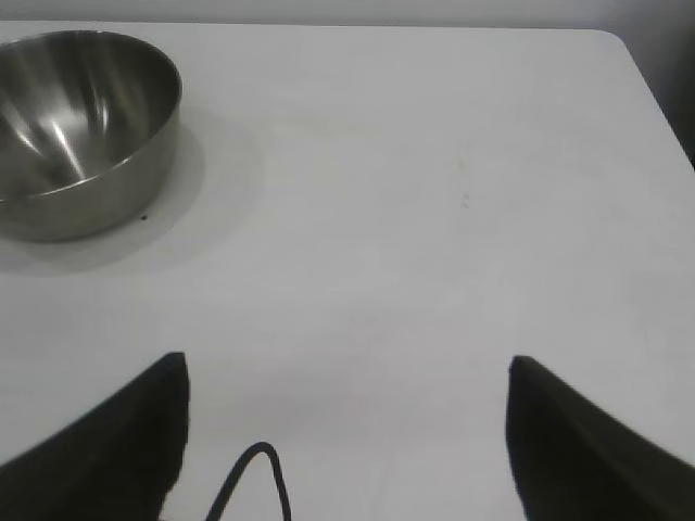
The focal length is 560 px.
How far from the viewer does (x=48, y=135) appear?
50.2 cm

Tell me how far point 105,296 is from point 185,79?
288 millimetres

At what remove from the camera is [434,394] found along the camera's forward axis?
365mm

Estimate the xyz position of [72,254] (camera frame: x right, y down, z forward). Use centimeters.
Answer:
(-21.9, 0.5, 44.1)

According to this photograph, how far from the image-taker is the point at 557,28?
0.700 meters

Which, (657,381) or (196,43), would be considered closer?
(657,381)

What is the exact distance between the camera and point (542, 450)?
104 millimetres

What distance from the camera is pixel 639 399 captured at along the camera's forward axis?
36.3 cm

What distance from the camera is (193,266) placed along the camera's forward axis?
1.422 feet

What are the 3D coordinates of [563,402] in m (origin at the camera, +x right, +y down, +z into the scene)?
(0.037, 0.027, 0.099)

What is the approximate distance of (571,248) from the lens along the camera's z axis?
1.471ft

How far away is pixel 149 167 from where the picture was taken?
1.349ft

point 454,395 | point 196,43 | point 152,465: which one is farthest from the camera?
point 196,43

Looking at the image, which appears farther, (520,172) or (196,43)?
(196,43)

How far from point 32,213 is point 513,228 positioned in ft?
1.171

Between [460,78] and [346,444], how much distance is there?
42.1 cm

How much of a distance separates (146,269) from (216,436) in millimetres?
151

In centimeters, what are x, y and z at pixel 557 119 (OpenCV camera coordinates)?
(20.6, -12.8, 55.9)

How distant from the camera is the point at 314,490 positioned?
32.5cm

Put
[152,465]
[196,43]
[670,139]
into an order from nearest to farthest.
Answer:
1. [152,465]
2. [670,139]
3. [196,43]

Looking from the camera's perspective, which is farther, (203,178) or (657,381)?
(203,178)

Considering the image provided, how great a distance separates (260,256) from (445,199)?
0.550ft

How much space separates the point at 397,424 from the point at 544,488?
0.256 meters
